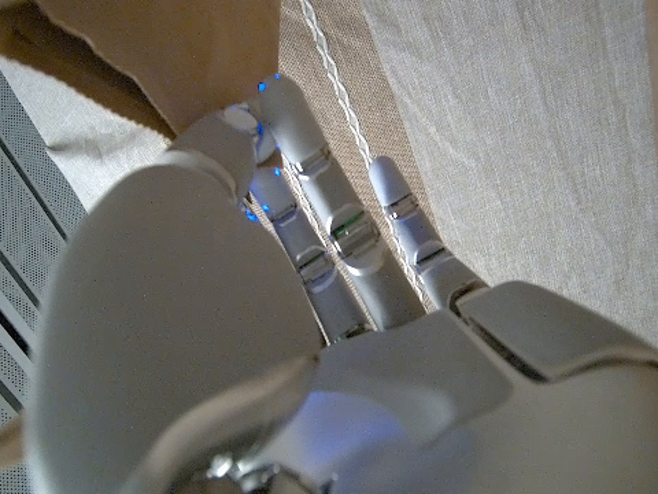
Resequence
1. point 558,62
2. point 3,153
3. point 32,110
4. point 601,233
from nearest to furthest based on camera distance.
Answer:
point 558,62
point 601,233
point 32,110
point 3,153

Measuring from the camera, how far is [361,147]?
397 millimetres

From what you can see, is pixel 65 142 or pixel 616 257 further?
pixel 65 142

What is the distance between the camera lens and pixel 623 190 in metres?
0.350

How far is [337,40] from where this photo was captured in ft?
1.184

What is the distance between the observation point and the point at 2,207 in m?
0.999

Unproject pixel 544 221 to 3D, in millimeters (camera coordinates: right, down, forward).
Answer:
(259, -28, 379)

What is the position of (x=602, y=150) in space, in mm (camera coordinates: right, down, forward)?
(291, -94, 340)

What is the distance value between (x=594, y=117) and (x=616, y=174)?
6.5 centimetres

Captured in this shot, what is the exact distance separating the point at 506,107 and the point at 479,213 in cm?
11.2

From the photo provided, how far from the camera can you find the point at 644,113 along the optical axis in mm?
320

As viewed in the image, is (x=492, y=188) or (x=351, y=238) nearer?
(x=351, y=238)

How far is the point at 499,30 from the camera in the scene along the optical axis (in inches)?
12.71

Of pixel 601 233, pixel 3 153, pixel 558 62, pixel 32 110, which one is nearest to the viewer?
pixel 558 62

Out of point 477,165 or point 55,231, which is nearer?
point 477,165

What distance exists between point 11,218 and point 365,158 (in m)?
1.297

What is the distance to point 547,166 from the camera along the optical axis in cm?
35.7

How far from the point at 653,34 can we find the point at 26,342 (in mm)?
1543

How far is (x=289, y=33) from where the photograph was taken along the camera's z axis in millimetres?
372

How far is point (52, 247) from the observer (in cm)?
109.6

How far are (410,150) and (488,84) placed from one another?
0.098 meters

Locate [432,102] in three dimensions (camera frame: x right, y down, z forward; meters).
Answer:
(0.118, -0.152, 0.360)

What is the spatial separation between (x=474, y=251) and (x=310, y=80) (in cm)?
29.2
